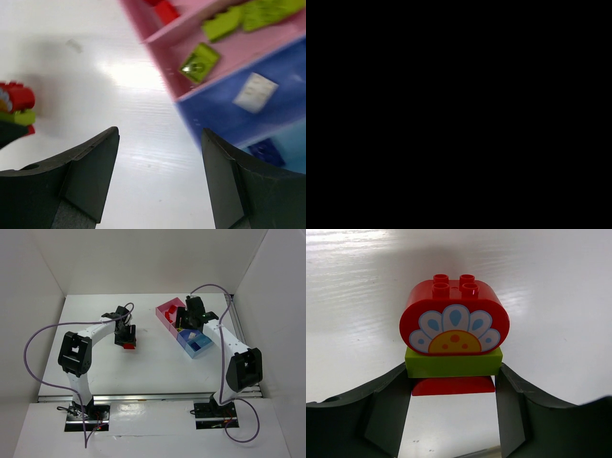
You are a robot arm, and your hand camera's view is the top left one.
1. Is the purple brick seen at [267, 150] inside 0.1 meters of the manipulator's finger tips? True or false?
False
